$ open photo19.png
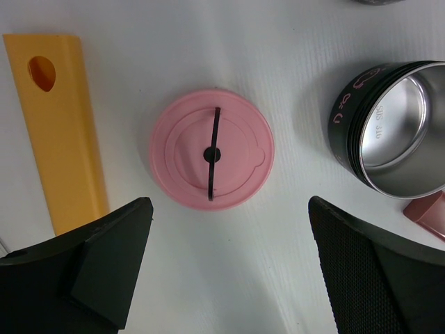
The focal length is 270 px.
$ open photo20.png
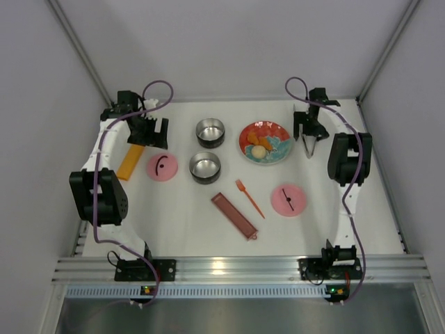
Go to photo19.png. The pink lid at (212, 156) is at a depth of 246 millimetres.
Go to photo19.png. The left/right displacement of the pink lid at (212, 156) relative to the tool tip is 14 millimetres to the left.
